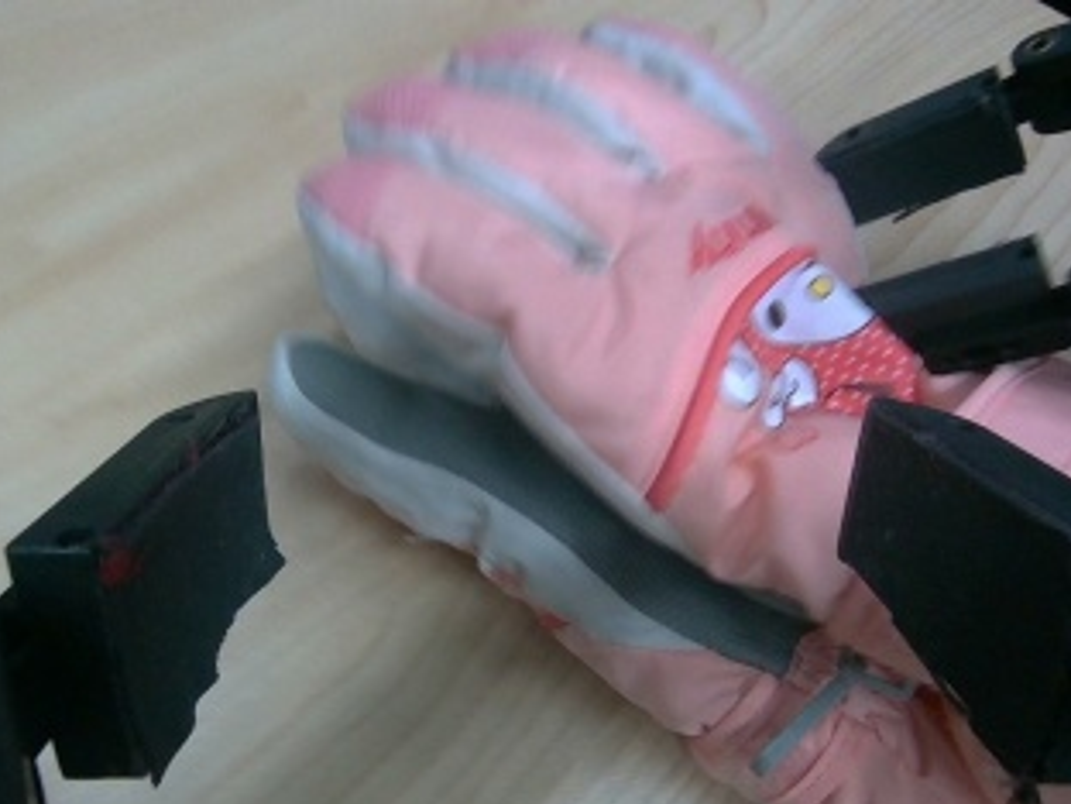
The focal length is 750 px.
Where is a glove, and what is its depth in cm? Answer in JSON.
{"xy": [581, 231], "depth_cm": 12.7}
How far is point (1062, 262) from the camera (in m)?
0.249
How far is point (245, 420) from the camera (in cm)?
9.5
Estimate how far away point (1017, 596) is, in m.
0.067
